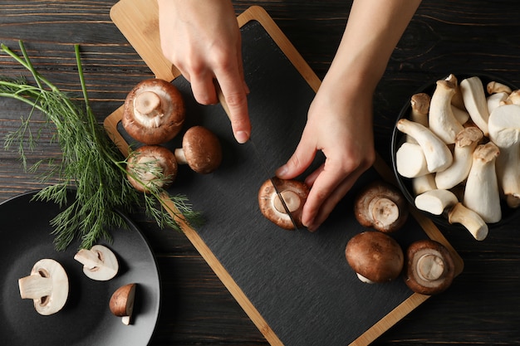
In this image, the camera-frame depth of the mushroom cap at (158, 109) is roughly 74.1 centimeters.
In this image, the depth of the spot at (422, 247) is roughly 74.4 centimeters.
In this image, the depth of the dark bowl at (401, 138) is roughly 72.5 centimeters.
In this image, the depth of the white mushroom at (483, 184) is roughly 67.8 centimeters.
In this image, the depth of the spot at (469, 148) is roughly 68.1 centimeters.
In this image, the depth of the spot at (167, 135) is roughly 75.3 centimeters.
